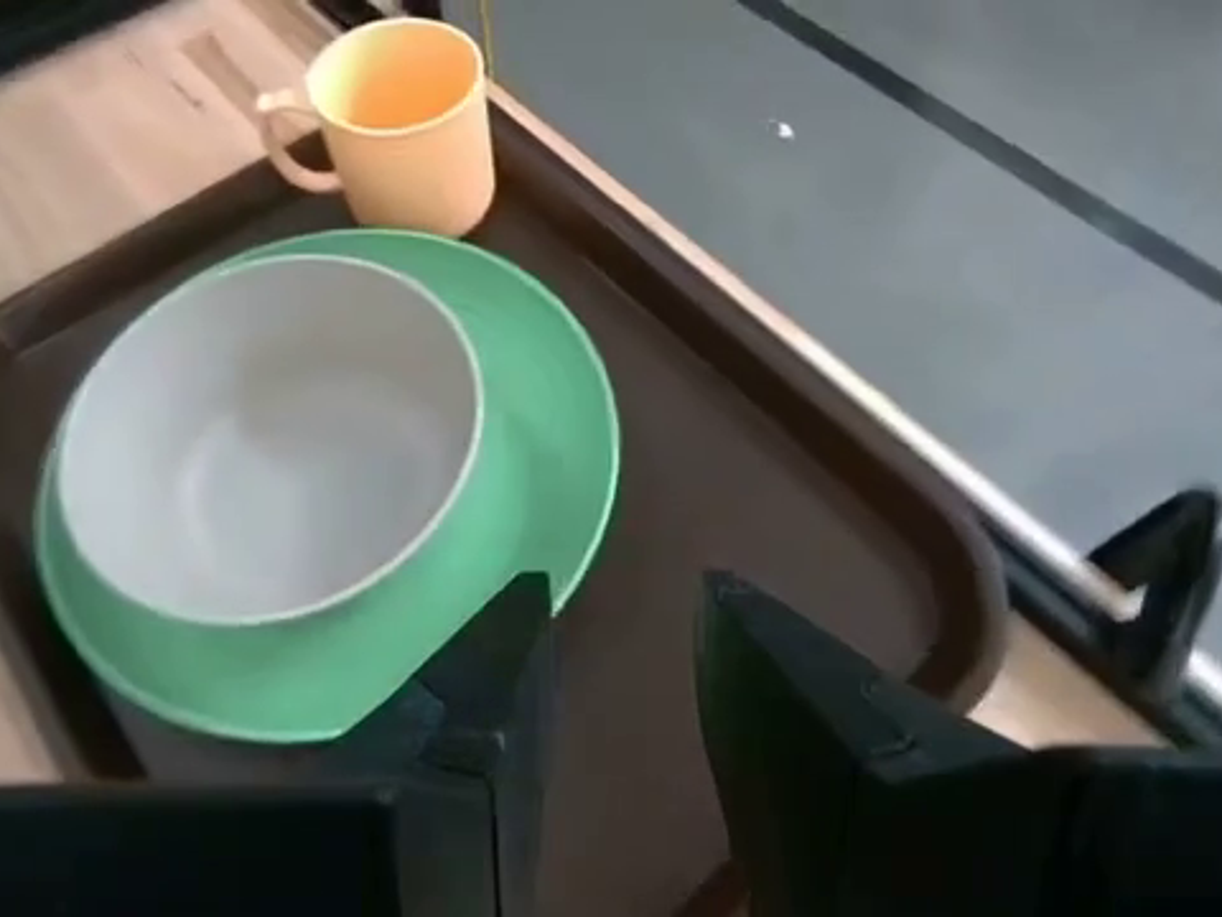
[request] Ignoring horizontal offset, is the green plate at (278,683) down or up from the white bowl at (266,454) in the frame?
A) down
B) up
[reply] A
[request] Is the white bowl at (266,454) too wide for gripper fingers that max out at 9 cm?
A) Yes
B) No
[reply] A
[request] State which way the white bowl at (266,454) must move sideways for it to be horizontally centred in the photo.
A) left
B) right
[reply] B
